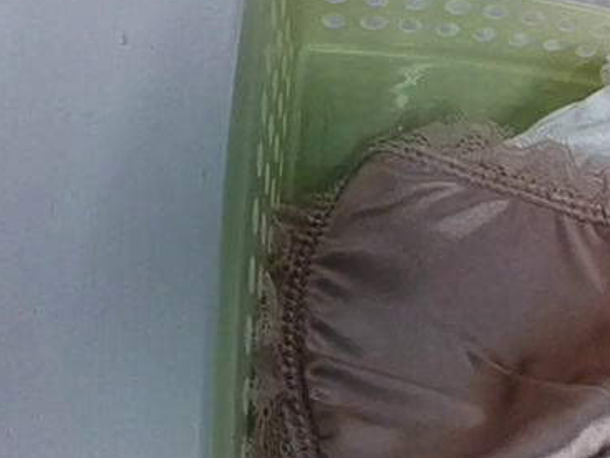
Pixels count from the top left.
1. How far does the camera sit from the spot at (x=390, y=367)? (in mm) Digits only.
157
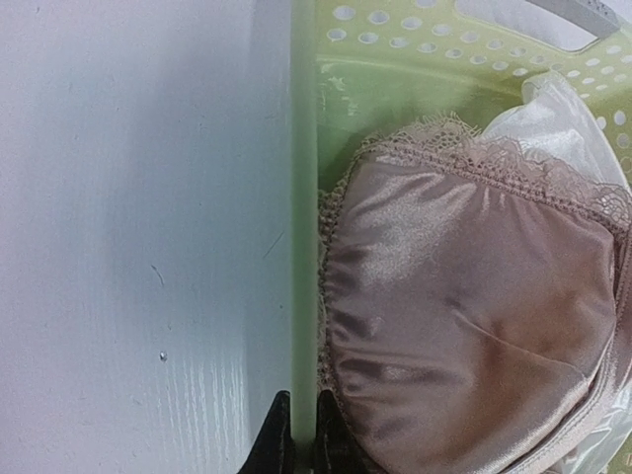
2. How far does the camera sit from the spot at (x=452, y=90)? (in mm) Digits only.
145
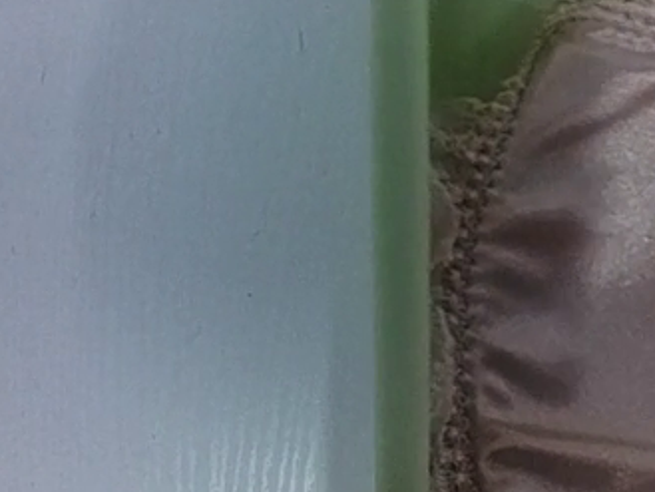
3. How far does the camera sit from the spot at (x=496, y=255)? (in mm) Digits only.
142
